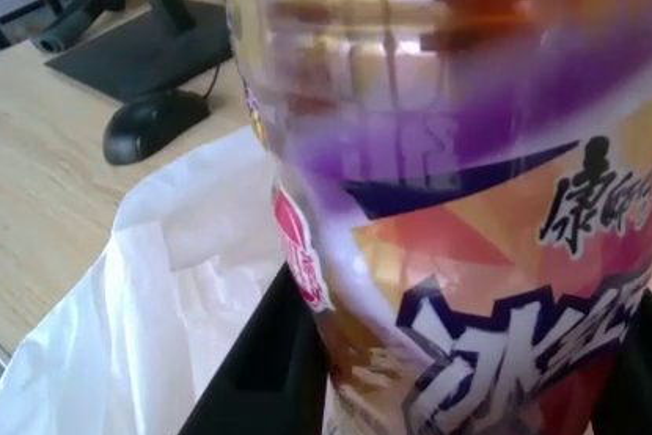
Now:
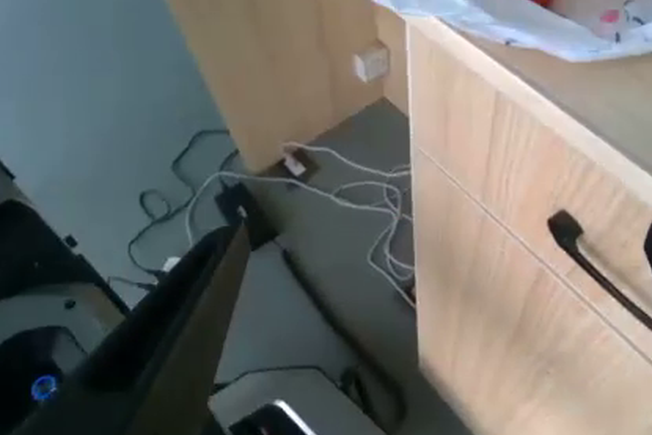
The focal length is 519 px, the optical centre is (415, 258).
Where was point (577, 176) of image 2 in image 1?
out of view
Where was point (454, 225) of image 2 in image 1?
out of view
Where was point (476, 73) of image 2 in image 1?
out of view
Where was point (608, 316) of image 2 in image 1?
out of view
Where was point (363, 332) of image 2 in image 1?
out of view
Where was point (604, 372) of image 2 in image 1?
out of view
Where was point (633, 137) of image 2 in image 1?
out of view
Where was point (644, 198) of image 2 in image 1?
out of view
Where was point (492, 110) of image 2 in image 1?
out of view
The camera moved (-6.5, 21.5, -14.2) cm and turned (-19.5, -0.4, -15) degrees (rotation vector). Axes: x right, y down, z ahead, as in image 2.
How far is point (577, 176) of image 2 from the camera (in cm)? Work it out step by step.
Match in image 1: out of view, so can't triangulate
Depth by eye ≈ 32.0 cm
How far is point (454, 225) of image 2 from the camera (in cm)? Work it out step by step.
Match in image 1: out of view, so can't triangulate
Depth by eye ≈ 54.5 cm
